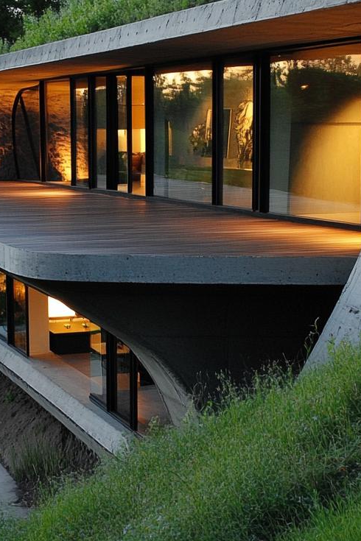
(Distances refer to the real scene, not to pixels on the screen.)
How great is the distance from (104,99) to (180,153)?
143 inches

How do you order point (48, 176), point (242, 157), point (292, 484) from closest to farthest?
point (292, 484) → point (242, 157) → point (48, 176)

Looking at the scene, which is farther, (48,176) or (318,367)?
(48,176)

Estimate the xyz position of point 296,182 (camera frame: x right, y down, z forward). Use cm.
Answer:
(150, -114, 1154)

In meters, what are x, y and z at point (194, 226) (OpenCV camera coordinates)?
(0.17, -0.54, 10.87)

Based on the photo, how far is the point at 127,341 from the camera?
8.43 meters

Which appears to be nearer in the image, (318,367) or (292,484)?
(292,484)

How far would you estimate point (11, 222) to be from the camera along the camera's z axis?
1119cm

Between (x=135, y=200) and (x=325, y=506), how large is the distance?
1105 cm

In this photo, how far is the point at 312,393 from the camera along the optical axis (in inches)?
223

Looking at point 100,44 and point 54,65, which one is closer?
point 100,44

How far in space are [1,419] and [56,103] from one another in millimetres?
7542

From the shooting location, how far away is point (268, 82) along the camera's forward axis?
39.8 feet

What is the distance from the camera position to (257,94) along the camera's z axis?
485 inches

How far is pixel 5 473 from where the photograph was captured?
1491 centimetres

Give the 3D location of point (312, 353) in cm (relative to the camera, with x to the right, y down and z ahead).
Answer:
(107, 67, 732)

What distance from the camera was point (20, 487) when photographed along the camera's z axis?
46.7 feet

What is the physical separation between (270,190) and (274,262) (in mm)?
4456

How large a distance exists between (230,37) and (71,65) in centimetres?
588

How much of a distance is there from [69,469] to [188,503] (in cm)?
837

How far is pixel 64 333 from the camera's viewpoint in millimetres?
13818

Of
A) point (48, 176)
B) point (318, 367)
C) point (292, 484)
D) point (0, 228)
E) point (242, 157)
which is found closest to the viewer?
point (292, 484)

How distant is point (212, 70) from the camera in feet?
44.1
